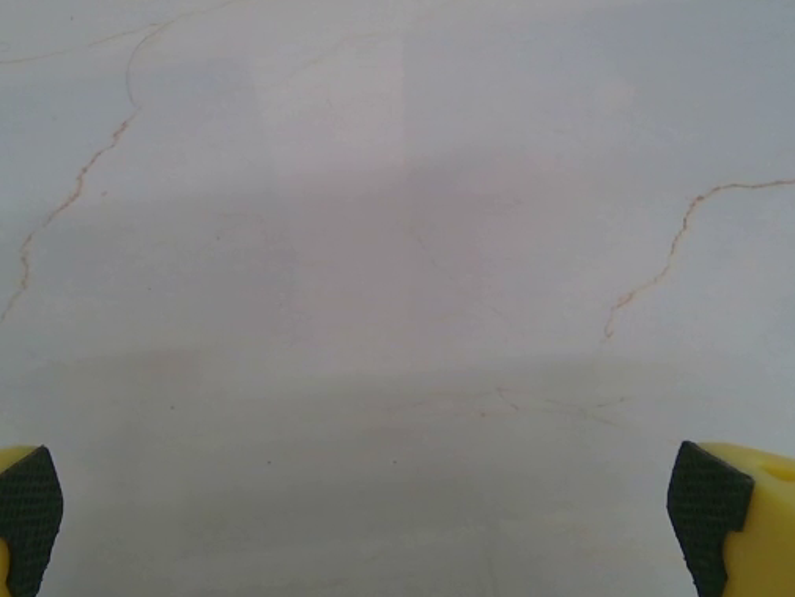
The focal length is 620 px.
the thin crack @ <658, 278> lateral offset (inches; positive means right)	+3.4
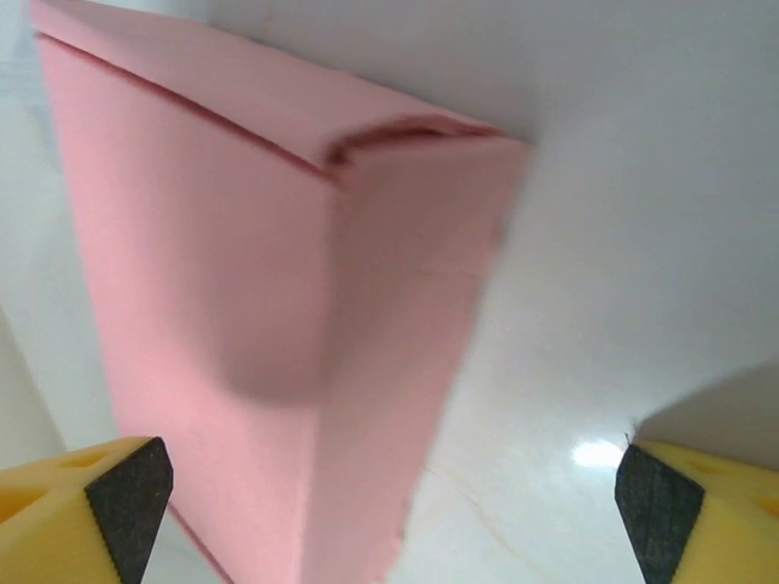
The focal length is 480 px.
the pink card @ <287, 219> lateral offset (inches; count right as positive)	-0.6
